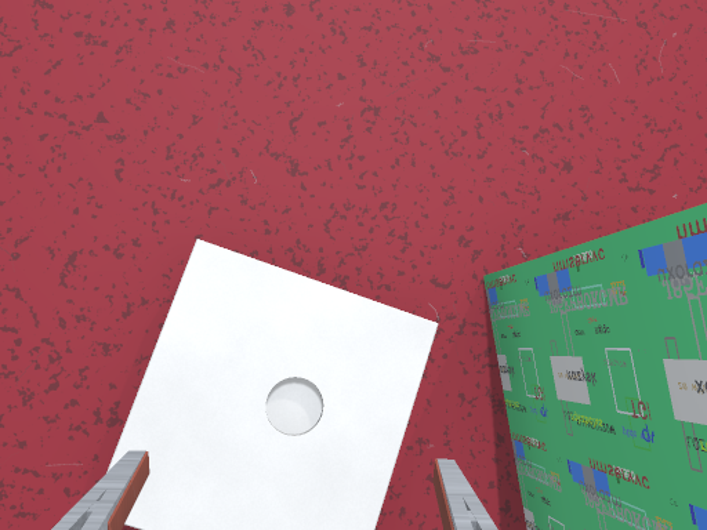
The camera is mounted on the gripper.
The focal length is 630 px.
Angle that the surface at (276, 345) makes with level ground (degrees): 0 deg
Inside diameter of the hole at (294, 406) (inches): 0.9 inches
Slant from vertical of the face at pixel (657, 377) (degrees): 0 deg
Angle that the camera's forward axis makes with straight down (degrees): 11 deg
